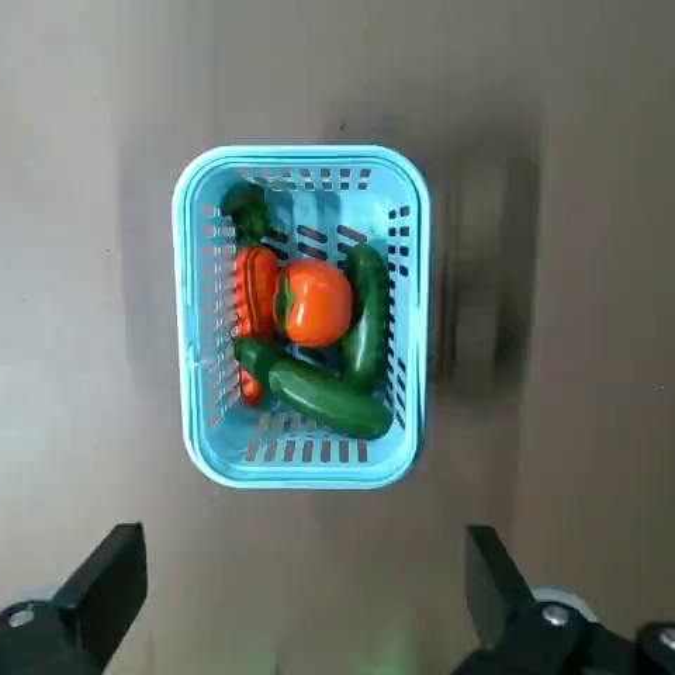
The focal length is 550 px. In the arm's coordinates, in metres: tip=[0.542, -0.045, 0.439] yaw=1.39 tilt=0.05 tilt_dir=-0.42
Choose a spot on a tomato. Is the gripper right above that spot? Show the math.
Tomato: pixel (314, 296)
Spot straight below the gripper: (335, 336)
Offset right in the image ≈ -0.019 m
Offset up in the image ≈ 0.039 m
Image right, in the arm's axes = (cos(yaw), sin(yaw)) = (cos(1.39), sin(1.39)) = (0.180, 0.984)
Image up, in the arm's axes = (-sin(yaw), cos(yaw)) = (-0.984, 0.180)
Move = offset right × image right + offset up × image up = -0.019 × (0.180, 0.984) + 0.039 × (-0.984, 0.180) = (-0.042, -0.012) m
New position = tip + move = (0.542, -0.045) + (-0.042, -0.012) = (0.500, -0.057) m
Distance to move = √((-0.042)² + (-0.012)²) = 0.044 m
Lined up (within 0.02 m)? 0.044 ≥ 0.02, so no
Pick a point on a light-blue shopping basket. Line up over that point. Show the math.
Light-blue shopping basket: pixel (335, 197)
Spot straight below the gripper: (335, 336)
Offset right in the image ≈ -0.001 m
Offset up in the image ≈ 0.134 m
Image right, in the arm's axes = (cos(yaw), sin(yaw)) = (cos(1.39), sin(1.39)) = (0.180, 0.984)
Image up, in the arm's axes = (-sin(yaw), cos(yaw)) = (-0.984, 0.180)
Move = offset right × image right + offset up × image up = -0.001 × (0.180, 0.984) + 0.134 × (-0.984, 0.180) = (-0.132, 0.023) m
New position = tip + move = (0.542, -0.045) + (-0.132, 0.023) = (0.410, -0.022) m
Distance to move = √((-0.132)² + 0.023²) = 0.134 m
Already lined up (within 0.02 m)? 0.134 ≥ 0.02, so no
